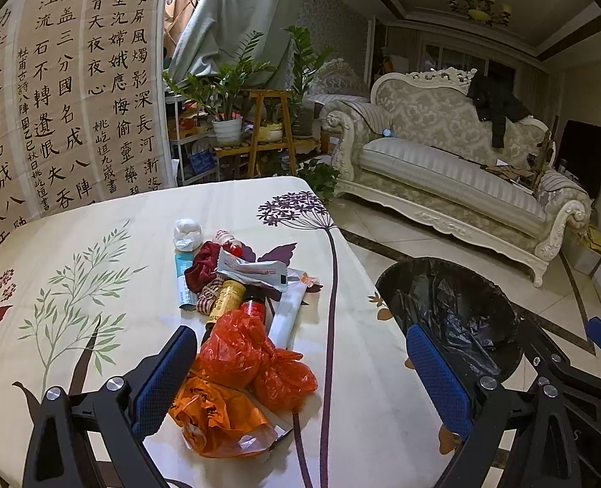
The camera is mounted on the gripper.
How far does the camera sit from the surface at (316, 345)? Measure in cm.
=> 20.6 centimeters, roughly.
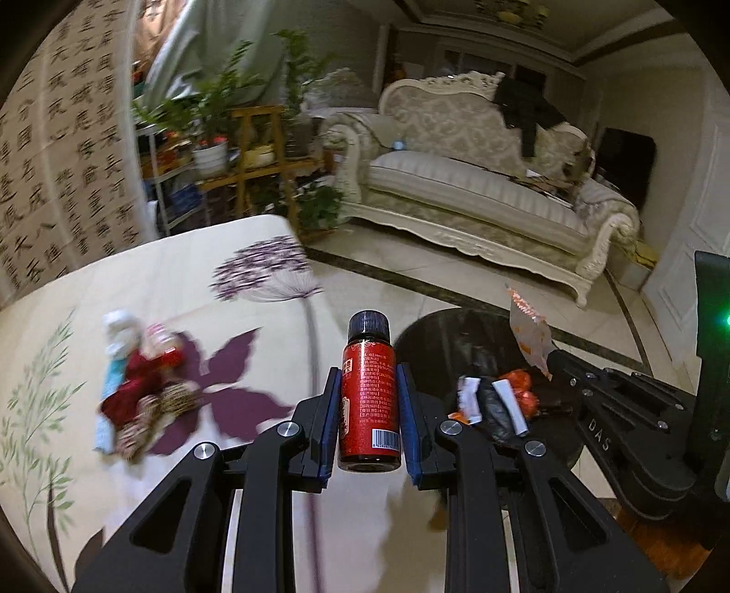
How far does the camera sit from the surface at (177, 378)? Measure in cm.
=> 17.6 centimeters, roughly.
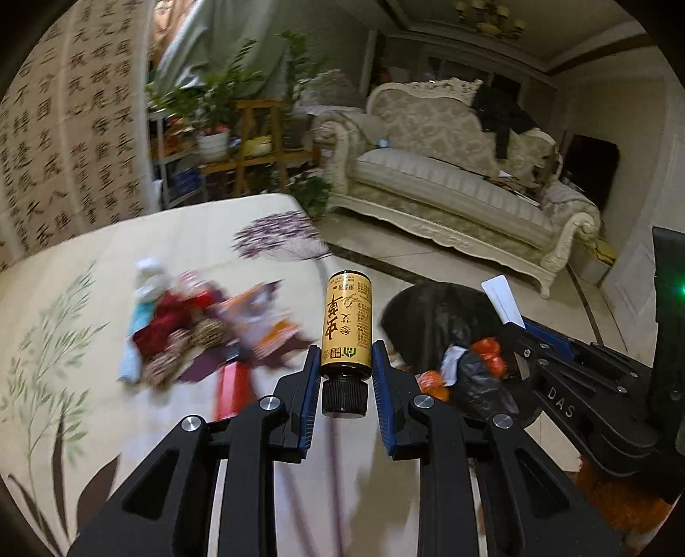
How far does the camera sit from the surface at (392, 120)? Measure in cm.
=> 171.3 centimeters, roughly.
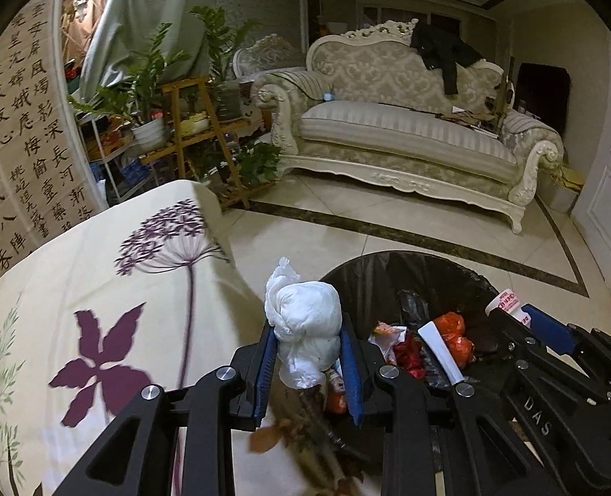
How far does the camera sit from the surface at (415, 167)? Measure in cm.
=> 125.6 centimeters, roughly.
